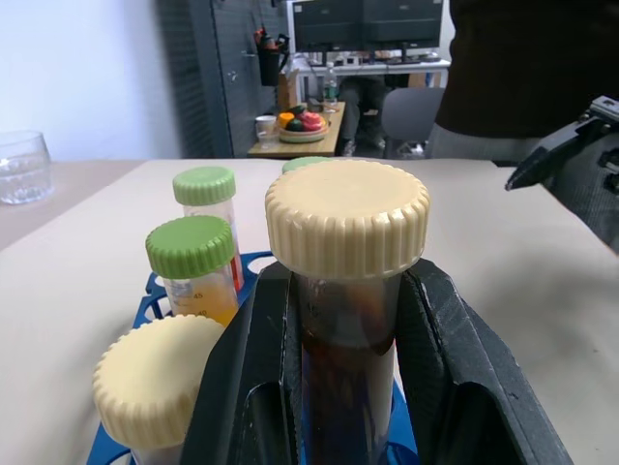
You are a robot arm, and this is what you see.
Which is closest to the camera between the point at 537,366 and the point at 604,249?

The point at 537,366

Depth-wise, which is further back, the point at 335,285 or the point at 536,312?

The point at 536,312

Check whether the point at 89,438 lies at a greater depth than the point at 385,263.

Yes

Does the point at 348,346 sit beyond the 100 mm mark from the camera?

No

